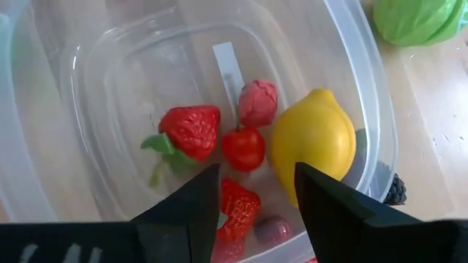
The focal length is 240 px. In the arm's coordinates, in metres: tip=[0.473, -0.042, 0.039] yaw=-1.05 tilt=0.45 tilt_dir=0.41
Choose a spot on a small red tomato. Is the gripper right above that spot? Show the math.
Small red tomato: pixel (243, 148)
Where the gripper would land: (256, 170)
Gap right in the image ≈ -0.007 m
Gap up in the image ≈ 0.012 m
Image right, in the arm's axes = (cos(yaw), sin(yaw)) = (cos(-1.05), sin(-1.05)) = (0.498, -0.867)
Image up, in the arm's axes = (-sin(yaw), cos(yaw)) = (0.867, 0.498)
Move = gap right × image right + gap up × image up = -0.007 × (0.498, -0.867) + 0.012 × (0.867, 0.498) = (0.007, 0.012) m
New position = tip + move = (0.473, -0.042) + (0.007, 0.012) = (0.480, -0.030) m
Length of the move = √(0.007² + 0.012²) = 0.014 m
Lined up (within 0.02 m)? 0.014 < 0.02, so yes
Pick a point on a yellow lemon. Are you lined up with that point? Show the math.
Yellow lemon: pixel (311, 142)
Where the gripper would land: (256, 170)
Gap right in the image ≈ 0.023 m
Gap up in the image ≈ 0.014 m
Image right, in the arm's axes = (cos(yaw), sin(yaw)) = (cos(-1.05), sin(-1.05)) = (0.498, -0.867)
Image up, in the arm's axes = (-sin(yaw), cos(yaw)) = (0.867, 0.498)
Move = gap right × image right + gap up × image up = 0.023 × (0.498, -0.867) + 0.014 × (0.867, 0.498) = (0.024, -0.013) m
New position = tip + move = (0.473, -0.042) + (0.024, -0.013) = (0.497, -0.055) m
Length of the move = √(0.024² + (-0.013)²) = 0.027 m
Lined up (within 0.02 m)? 0.027 ≥ 0.02, so no
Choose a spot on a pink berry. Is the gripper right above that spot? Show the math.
Pink berry: pixel (257, 102)
Where the gripper would land: (256, 170)
Gap right in the image ≈ 0.000 m
Gap up in the image ≈ 0.037 m
Image right, in the arm's axes = (cos(yaw), sin(yaw)) = (cos(-1.05), sin(-1.05)) = (0.498, -0.867)
Image up, in the arm's axes = (-sin(yaw), cos(yaw)) = (0.867, 0.498)
Move = gap right × image right + gap up × image up = 0.000 × (0.498, -0.867) + 0.037 × (0.867, 0.498) = (0.032, 0.018) m
New position = tip + move = (0.473, -0.042) + (0.032, 0.018) = (0.505, -0.024) m
Length of the move = √(0.032² + 0.018²) = 0.037 m
Lined up (within 0.02 m)? 0.037 ≥ 0.02, so no
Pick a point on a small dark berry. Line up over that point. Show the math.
Small dark berry: pixel (395, 191)
Where the gripper would land: (256, 170)
Gap right in the image ≈ 0.085 m
Gap up in the image ≈ -0.013 m
Image right, in the arm's axes = (cos(yaw), sin(yaw)) = (cos(-1.05), sin(-1.05)) = (0.498, -0.867)
Image up, in the arm's axes = (-sin(yaw), cos(yaw)) = (0.867, 0.498)
Move = gap right × image right + gap up × image up = 0.085 × (0.498, -0.867) + (-0.013) × (0.867, 0.498) = (0.031, -0.080) m
New position = tip + move = (0.473, -0.042) + (0.031, -0.080) = (0.504, -0.122) m
Length of the move = √(0.031² + (-0.080)²) = 0.086 m
Lined up already (within 0.02 m)? 0.086 ≥ 0.02, so no
